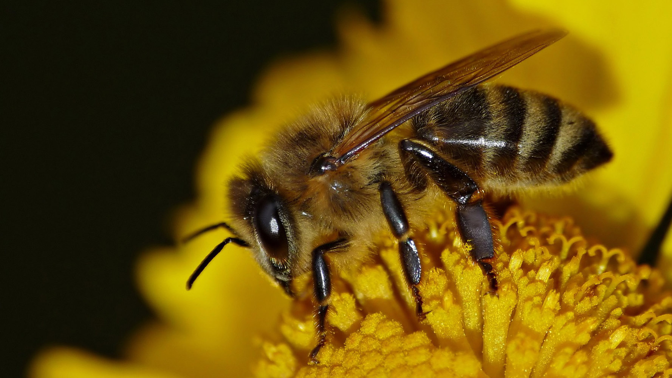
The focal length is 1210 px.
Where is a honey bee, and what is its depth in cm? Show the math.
Position in the image: (405, 171)
Endpoints: (187, 285), (570, 107)
Size in the image = sqrt((570 - 187)^2 + (285 - 107)^2) = 422 px
Real size ≈ 1.3 cm
Depth = focal length * real size / size in the image = 1210 * 1.3 / 422 = 3.7 cm
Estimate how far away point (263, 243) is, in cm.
3.6
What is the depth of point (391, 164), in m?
0.04
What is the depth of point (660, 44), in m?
0.04
